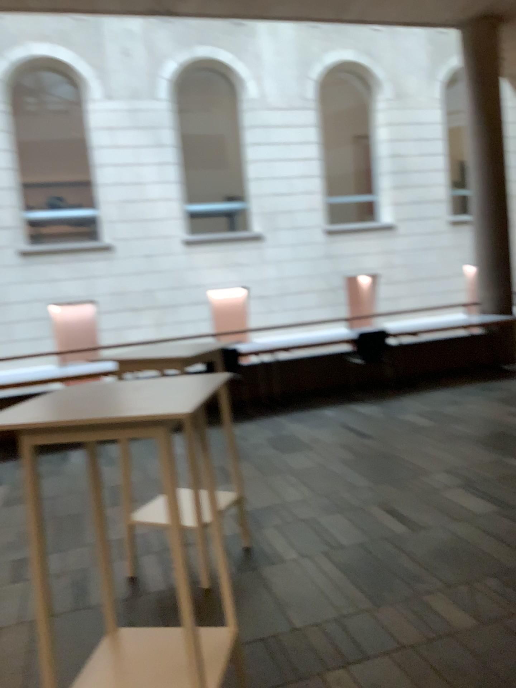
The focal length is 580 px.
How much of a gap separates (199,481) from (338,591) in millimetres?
1170

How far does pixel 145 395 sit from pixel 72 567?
1.96 metres

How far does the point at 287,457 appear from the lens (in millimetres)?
4836

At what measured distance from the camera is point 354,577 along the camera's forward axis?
2818mm

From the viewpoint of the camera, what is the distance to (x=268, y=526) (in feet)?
11.5

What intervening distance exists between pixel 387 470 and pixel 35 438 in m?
3.22

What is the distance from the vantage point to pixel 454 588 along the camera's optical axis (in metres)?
2.64

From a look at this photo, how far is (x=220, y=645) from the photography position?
1.92m

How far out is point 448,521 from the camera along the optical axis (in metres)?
3.33

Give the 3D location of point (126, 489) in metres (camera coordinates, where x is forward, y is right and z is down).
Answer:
(2.47, -0.57, 0.63)

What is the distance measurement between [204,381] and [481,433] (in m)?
3.82

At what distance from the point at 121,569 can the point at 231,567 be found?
23.1 inches

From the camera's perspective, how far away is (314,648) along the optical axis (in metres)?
2.33

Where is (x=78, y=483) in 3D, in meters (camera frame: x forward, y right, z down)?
(4.48, -1.40, 1.09)

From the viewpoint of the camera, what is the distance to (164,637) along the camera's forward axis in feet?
6.55

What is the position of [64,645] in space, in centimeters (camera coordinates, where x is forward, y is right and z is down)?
(247, -83, 129)

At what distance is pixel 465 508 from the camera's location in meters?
3.49
